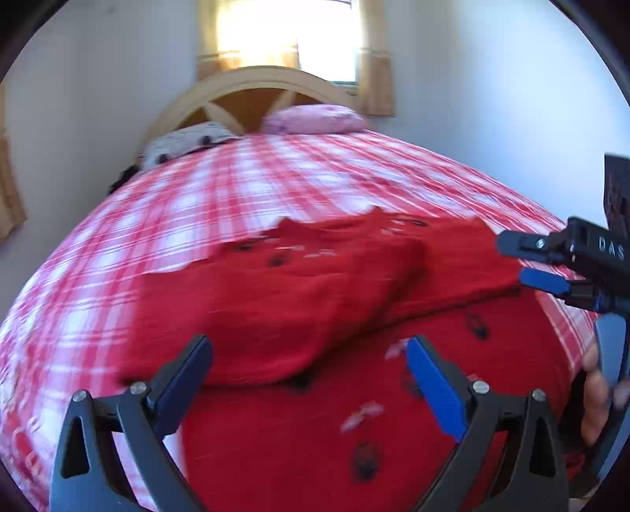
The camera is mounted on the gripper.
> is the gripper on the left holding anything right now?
No, its jaws are open and empty.
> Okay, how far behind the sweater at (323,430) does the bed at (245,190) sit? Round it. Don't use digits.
forty centimetres
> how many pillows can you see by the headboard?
There are two pillows.
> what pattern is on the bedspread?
red and white plaid
